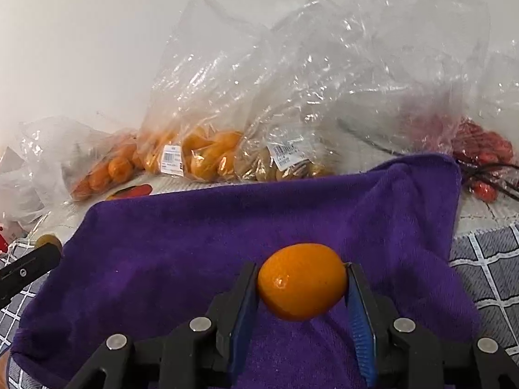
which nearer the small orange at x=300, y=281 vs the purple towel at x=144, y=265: the small orange
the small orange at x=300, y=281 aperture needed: 3.4cm
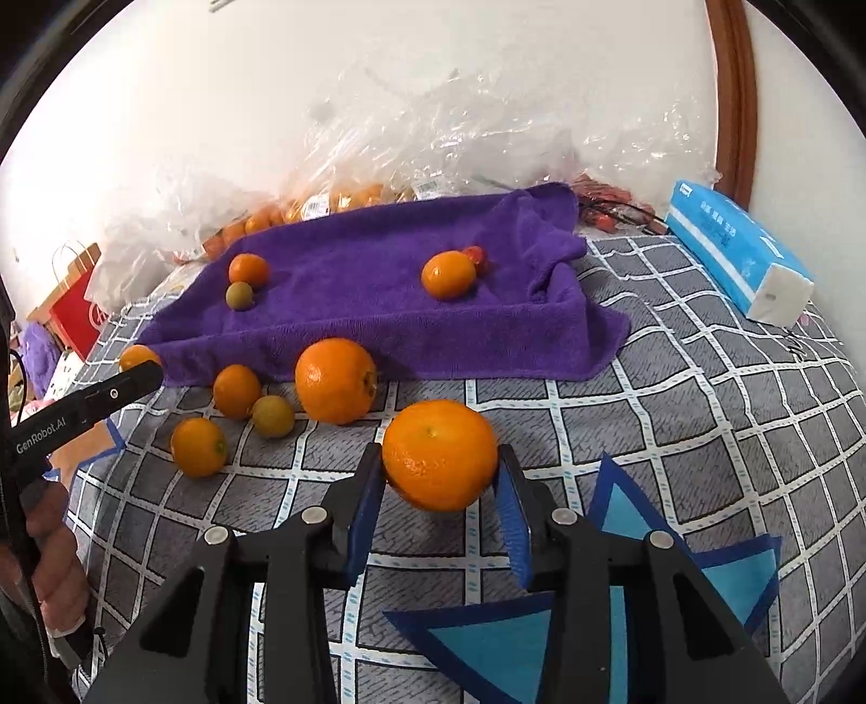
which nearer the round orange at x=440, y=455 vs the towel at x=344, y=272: the round orange
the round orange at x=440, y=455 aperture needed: 3.7cm
